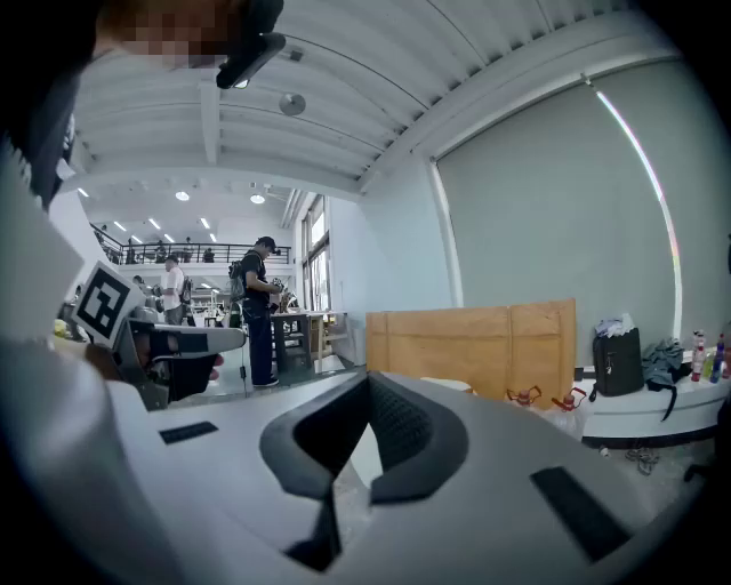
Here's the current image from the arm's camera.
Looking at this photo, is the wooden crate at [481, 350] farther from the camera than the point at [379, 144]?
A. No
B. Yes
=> A. No
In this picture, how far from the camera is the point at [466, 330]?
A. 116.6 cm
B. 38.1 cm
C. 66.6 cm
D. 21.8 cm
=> A. 116.6 cm
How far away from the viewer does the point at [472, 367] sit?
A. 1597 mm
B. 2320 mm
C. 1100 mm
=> C. 1100 mm
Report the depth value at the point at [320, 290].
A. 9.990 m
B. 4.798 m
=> B. 4.798 m
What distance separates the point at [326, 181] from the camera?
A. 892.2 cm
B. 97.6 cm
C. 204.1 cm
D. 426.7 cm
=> C. 204.1 cm
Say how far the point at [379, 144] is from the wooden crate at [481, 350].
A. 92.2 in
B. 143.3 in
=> A. 92.2 in
